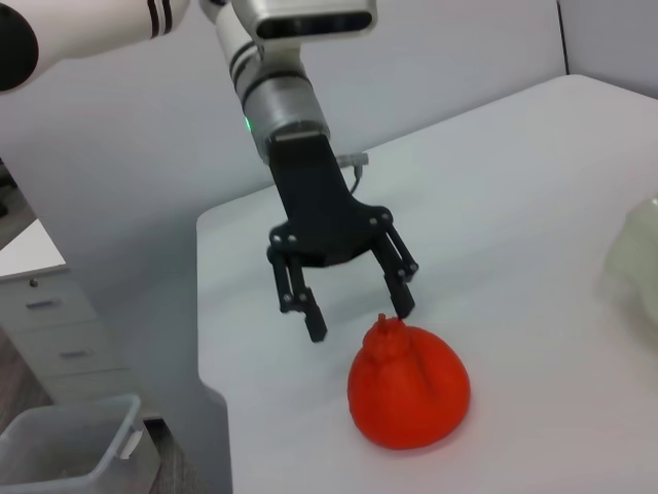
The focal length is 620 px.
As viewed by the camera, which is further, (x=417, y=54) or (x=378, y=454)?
(x=417, y=54)

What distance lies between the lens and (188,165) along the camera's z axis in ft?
2.88

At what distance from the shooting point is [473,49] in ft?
2.95

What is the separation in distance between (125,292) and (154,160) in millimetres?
219

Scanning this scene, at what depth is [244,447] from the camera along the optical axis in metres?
0.47

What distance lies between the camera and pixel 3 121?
0.80 m

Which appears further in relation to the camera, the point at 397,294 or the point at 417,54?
the point at 417,54

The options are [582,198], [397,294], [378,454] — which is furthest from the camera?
[582,198]

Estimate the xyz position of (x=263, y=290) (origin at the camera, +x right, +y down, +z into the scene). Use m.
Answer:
(-0.077, 0.045, 0.662)

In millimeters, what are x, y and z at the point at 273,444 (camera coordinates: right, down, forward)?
(-45, 144, 459)

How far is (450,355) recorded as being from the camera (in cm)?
42.8

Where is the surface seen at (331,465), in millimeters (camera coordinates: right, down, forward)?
(-3, 147, 423)

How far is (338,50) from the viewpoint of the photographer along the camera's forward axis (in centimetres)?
85.6

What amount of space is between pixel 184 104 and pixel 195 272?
0.852 feet

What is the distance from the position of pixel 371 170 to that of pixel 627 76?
35.4cm

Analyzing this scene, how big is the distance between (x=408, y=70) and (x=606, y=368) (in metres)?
0.58

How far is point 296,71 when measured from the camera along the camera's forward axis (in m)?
0.51

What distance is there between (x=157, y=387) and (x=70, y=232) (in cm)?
31.1

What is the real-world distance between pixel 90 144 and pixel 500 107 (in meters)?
0.57

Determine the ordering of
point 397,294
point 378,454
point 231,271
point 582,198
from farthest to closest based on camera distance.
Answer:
point 231,271
point 582,198
point 397,294
point 378,454

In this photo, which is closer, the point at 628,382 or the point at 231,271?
the point at 628,382

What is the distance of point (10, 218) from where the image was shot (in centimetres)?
365.2

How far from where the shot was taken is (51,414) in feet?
5.43
